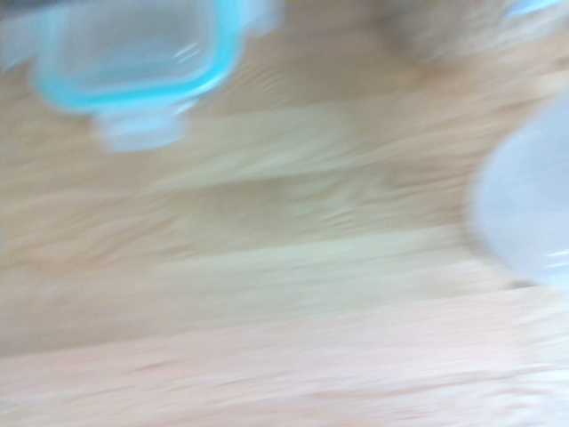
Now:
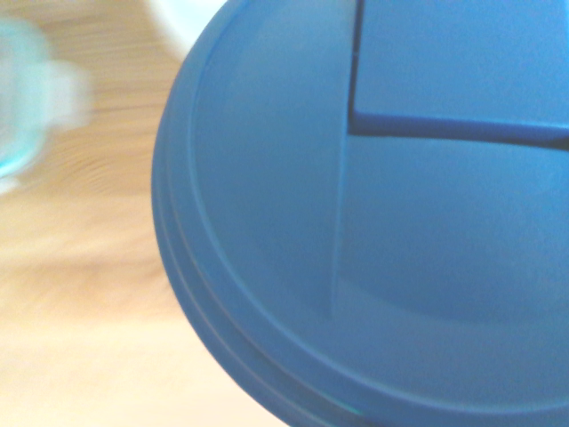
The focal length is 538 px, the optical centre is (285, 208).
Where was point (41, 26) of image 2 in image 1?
out of view
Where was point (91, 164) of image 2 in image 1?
[258, 75]
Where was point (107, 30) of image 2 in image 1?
out of view
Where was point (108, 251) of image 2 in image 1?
[291, 163]
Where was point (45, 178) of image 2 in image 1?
[213, 94]
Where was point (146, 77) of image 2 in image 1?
out of view
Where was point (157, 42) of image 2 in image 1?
out of view
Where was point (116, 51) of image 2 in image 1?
out of view
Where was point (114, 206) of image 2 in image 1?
[290, 117]
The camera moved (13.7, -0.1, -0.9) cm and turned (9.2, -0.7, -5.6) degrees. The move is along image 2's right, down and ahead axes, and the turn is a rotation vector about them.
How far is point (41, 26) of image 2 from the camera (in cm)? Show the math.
Same point in image 1: out of view, so can't triangulate
Depth by eye ≈ 43.2 cm
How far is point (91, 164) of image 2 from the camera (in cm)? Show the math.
Same point in image 1: (258, 75)
Lens distortion: small
With the camera's turn undone = (258, 75) rotated by (-9.2, 0.7, 5.6) degrees = (274, 162)
Parallax in x = 274 - 91 = 183 px
Pixels from centre = 274 - 285 = -11 px
Depth = (focal length * move right - pixels from centre * move ahead) / parallax = (538 * 13.7 - (-11) * (-0.9)) / 183 = (7370.6 - 9.9) / 183 = 7360.7 / 183 = 40.2 cm
